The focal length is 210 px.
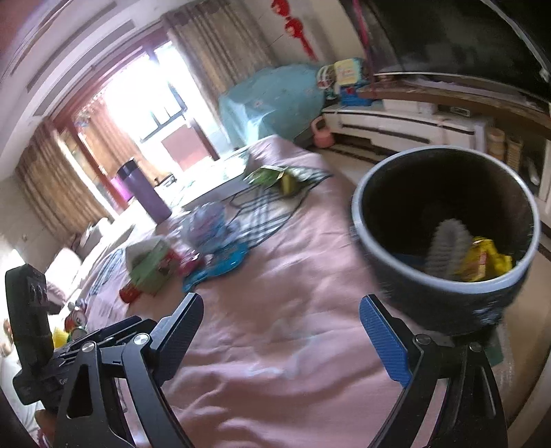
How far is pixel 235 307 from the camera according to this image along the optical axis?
20.3cm

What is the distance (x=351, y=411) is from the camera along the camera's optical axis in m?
0.093

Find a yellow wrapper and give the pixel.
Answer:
[486,260]

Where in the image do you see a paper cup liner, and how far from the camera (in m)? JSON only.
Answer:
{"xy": [446, 246], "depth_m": 0.185}

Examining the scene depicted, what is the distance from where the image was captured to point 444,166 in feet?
0.656

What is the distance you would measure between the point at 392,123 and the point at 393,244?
1.031 m

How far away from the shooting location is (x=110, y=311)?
316mm

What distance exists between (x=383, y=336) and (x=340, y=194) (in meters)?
0.206

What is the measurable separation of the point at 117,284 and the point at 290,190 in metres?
0.452

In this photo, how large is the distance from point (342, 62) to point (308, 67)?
0.476 meters

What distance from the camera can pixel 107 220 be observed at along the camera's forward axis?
6.325 ft

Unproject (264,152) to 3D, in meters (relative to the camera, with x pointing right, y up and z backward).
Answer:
(-0.040, 0.217, -0.516)

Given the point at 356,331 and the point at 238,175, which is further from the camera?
the point at 238,175

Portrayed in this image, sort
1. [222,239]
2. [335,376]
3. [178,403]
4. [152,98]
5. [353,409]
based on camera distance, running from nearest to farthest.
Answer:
[353,409] < [335,376] < [178,403] < [222,239] < [152,98]

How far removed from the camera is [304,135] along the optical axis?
155.1 cm

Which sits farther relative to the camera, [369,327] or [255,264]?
[255,264]

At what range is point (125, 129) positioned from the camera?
2.614m

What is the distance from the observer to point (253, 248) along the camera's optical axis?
26.1cm

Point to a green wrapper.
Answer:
[272, 176]

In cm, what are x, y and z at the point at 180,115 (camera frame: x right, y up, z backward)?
(-177.7, 216.3, -303.2)
